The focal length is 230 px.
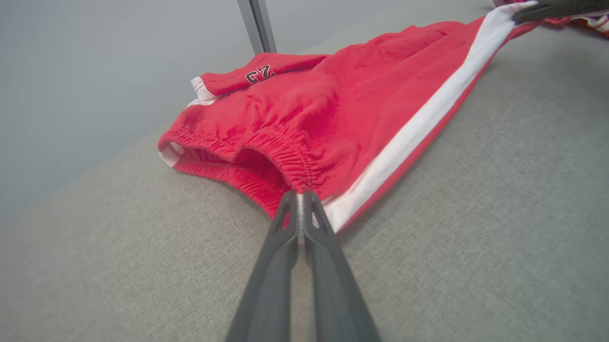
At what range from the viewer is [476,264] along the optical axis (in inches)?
5.25

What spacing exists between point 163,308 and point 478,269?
0.192m

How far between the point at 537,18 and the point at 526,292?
0.764 ft

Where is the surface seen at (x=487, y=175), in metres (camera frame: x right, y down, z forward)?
(0.131, -0.003, 0.164)

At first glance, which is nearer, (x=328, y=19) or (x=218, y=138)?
(x=218, y=138)

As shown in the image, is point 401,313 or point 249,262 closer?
point 401,313

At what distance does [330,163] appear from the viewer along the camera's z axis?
143 millimetres

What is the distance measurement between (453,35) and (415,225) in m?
0.197

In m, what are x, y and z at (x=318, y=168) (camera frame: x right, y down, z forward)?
(0.008, -0.007, 0.134)

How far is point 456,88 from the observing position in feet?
0.597

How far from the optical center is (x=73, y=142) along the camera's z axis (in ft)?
1.495

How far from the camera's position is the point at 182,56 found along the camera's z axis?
49.9 centimetres

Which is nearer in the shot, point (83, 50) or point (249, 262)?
point (249, 262)

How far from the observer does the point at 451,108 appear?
0.585 ft

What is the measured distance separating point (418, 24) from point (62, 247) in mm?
509

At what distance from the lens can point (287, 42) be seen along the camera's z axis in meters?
0.642

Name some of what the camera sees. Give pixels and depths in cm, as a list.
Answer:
- gathered waistband (266, 147): 13.3 cm
- stripe begins (344, 207): 13.4 cm

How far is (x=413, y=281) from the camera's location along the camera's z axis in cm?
13.3
